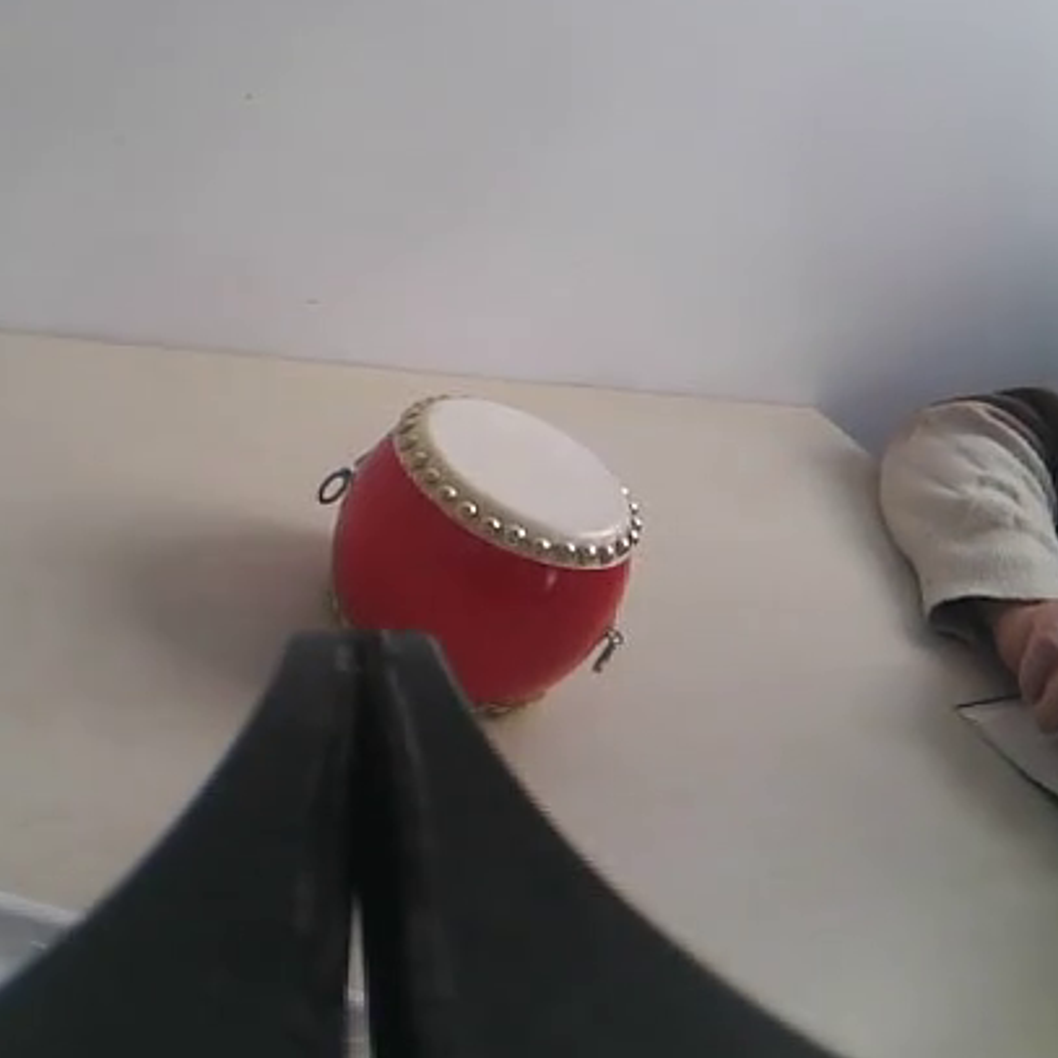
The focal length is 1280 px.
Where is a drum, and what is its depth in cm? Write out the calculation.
Pixel: (482, 547)
Opposite edges: (355, 464), (620, 634)
Size in the image = sqrt((620 - 355)^2 + (634 - 464)^2) = 315 px
Actual size ≈ 14.4 cm
Depth = focal length * actual size / size in the image = 1280 * 14.4 / 315 = 58.5 cm
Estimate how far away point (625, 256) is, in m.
0.86
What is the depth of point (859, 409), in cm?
108.6
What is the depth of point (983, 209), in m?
0.98
